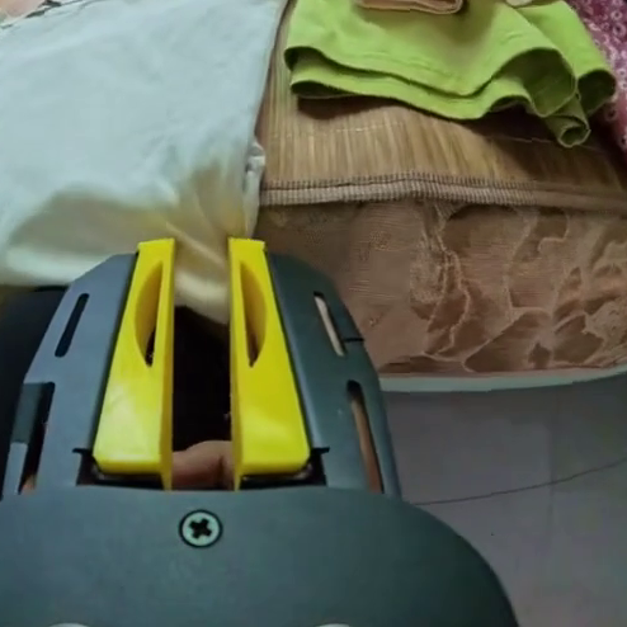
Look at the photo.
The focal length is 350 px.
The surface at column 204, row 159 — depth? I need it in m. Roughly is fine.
0.15

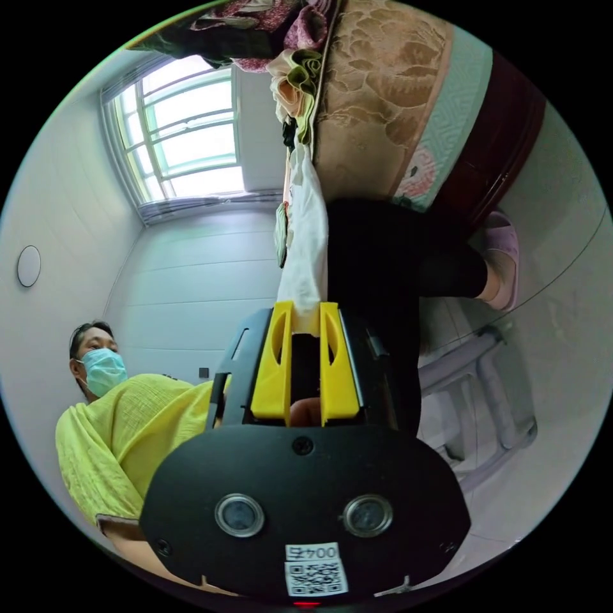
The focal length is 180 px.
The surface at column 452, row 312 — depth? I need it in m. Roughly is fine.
0.50

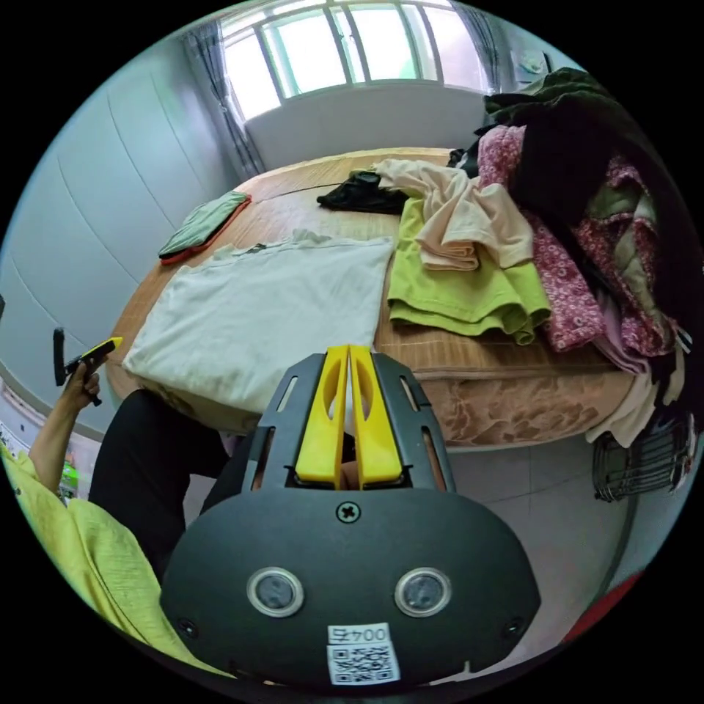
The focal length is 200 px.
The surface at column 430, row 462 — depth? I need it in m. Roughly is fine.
0.06

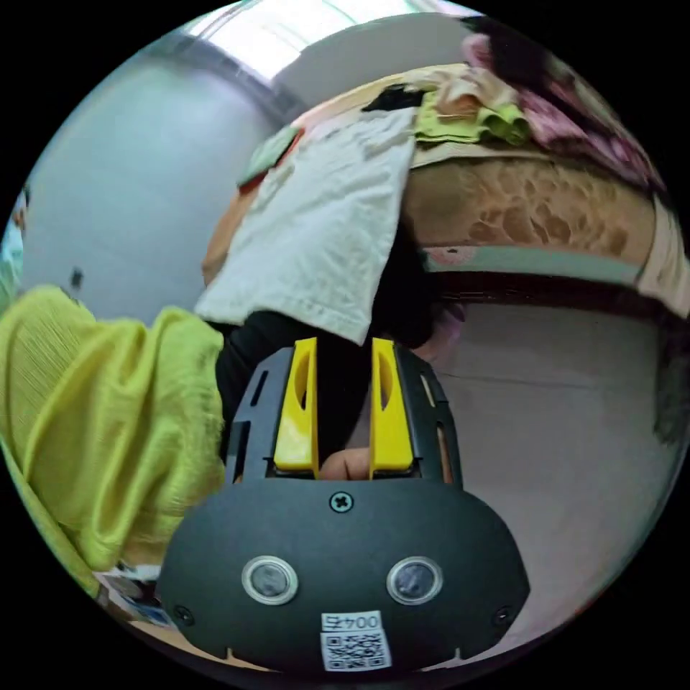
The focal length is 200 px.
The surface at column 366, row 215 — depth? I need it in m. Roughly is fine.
0.21

